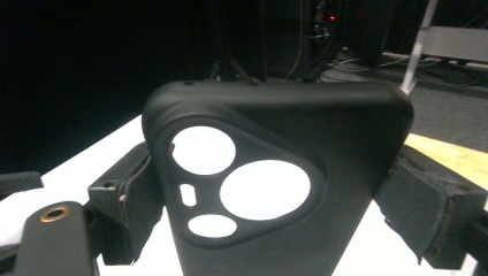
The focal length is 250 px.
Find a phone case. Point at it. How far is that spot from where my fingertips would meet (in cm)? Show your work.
Where the fingertips would meet: at (263, 152), depth ≈ 11.2 cm
Phone case: at (276, 184), depth ≈ 8.0 cm
Forward = object depth - fingertip depth = 8.0 - 11.2 = -3.2 cm
Right of the fingertips ≈ 0.2 cm
Down from the fingertips ≈ 0.8 cm
Straight-line distance = √(forward² + right² + down²) = √((-3.2)² + 0.2² + 0.8²) = 3.3 cm
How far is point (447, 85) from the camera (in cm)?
154.6
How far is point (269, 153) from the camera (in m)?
0.073
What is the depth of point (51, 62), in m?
0.841
